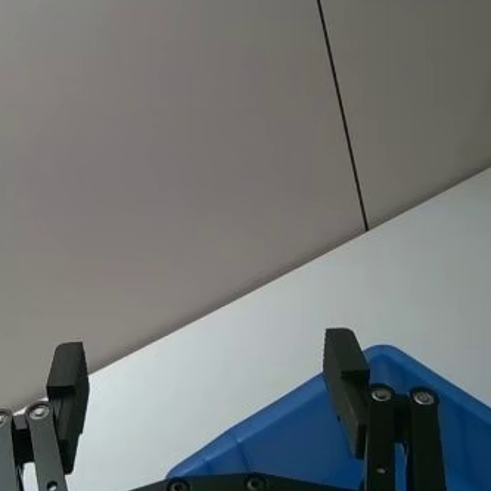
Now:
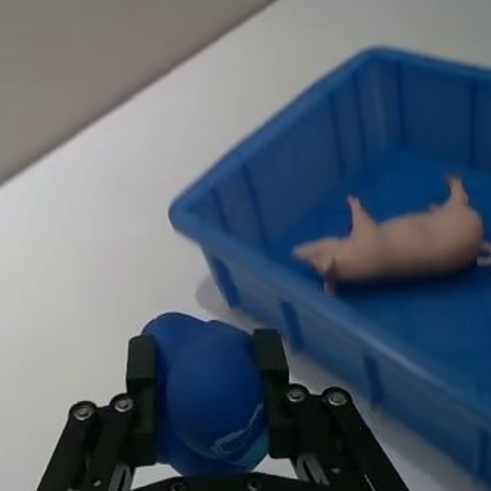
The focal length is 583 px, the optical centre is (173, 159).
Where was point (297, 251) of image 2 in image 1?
out of view
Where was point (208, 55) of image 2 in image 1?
[268, 290]
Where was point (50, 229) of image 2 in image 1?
[89, 445]
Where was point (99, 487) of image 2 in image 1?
on the gripper
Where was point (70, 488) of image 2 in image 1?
on the gripper
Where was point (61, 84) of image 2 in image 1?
[130, 303]
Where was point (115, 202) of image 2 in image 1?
[148, 432]
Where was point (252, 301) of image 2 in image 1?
out of view
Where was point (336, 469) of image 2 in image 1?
out of view
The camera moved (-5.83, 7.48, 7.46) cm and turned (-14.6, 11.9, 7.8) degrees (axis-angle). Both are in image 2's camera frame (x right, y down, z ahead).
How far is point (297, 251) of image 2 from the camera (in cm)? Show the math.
Match in image 1: out of view, so can't triangulate
Depth ~ 31.0 cm
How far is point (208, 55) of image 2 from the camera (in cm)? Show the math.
Match in image 1: (268, 290)
Lens distortion: small
Corrected for the turn = (268, 290) rotated by (14.6, -11.9, -7.8) degrees = (151, 133)
Parallax in y = 133 - 55 = 78 px
Pixels from centre = 133 - 159 = -26 px
Depth = (focal length * move down - pixels from centre * move ahead) / parallax = (583 * 7.48 - (-26) * 7.46) / 78 = (4360.84 - (-193.96)) / 78 = 4554.8 / 78 = 58.4 cm
